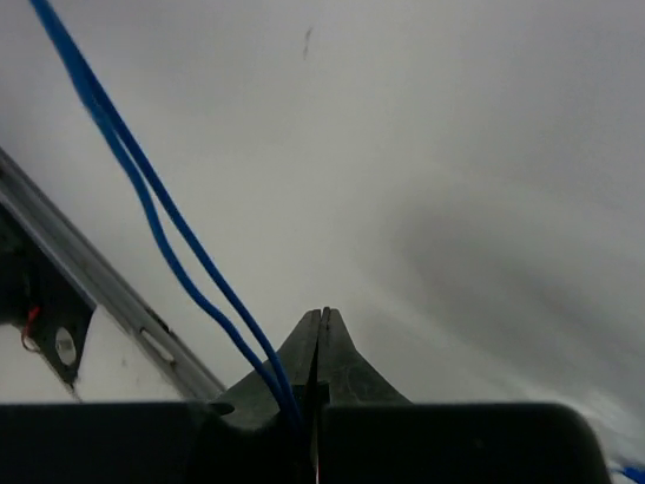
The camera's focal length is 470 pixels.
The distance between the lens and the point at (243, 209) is 24.3 centimetres.
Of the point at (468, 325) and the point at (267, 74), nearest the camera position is the point at (468, 325).
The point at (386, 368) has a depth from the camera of 19.4 centimetres.
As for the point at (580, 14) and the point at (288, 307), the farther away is the point at (288, 307).
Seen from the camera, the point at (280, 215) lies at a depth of 22.7 centimetres.
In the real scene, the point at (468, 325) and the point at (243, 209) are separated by 12.8 centimetres, point to point.
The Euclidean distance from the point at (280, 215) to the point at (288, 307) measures 4.5 centimetres.
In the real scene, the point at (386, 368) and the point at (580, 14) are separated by 14.4 centimetres, point to point.
